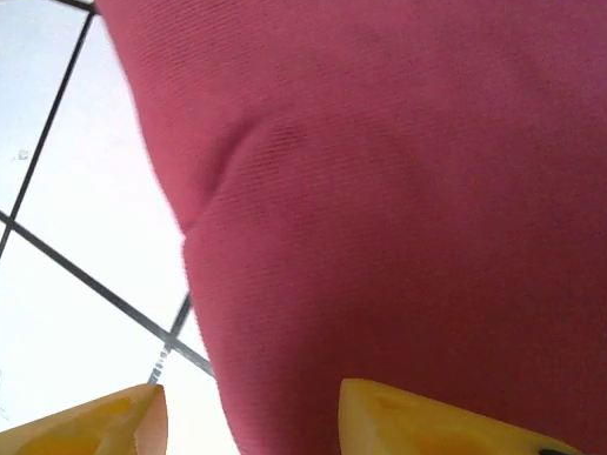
[request] What's the hand-relative offset to the red cloth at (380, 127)?
[reply] 0.035 meters to the right, then 0.043 meters up, then 0.055 meters forward.
